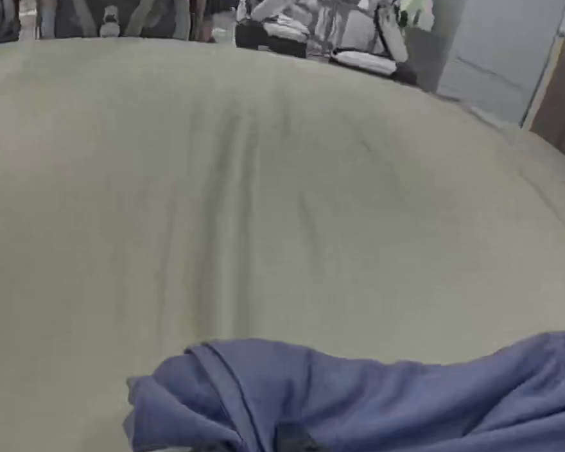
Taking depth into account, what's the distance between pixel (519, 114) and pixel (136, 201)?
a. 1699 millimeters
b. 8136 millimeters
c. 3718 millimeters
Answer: c
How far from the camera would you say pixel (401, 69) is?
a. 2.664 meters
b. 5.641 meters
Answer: a
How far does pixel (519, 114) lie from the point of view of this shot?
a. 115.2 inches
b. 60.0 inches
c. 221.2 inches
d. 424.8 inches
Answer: a
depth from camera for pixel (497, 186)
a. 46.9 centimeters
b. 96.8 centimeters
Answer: a
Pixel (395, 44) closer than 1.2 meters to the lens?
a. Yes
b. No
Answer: b
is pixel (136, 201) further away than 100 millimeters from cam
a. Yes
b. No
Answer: a
